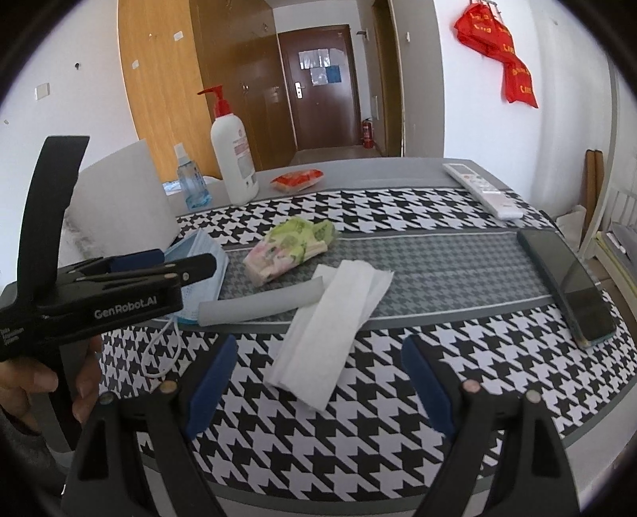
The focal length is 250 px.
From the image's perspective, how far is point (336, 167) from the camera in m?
0.43

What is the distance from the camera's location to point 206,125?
1106 millimetres

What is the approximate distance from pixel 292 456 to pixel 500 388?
0.14 meters

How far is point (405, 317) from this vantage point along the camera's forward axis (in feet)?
0.55

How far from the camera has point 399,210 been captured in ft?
0.93

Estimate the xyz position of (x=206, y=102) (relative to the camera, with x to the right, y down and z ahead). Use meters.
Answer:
(-0.629, -0.936, 1.011)

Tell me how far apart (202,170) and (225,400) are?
1.51m

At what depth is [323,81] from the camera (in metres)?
2.71

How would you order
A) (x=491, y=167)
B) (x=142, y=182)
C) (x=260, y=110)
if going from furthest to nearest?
1. (x=260, y=110)
2. (x=491, y=167)
3. (x=142, y=182)

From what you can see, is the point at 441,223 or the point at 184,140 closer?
the point at 441,223

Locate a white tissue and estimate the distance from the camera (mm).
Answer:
[331, 330], 150 mm

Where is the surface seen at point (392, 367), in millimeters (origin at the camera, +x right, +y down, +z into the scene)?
(46, 61, 141)

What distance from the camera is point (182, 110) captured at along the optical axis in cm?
102.3

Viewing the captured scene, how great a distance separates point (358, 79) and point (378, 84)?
82.7 cm

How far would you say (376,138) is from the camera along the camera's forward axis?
9.578 feet

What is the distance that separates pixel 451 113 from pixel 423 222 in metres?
1.11

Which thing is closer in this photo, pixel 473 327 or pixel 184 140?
pixel 473 327

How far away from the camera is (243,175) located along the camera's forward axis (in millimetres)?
336
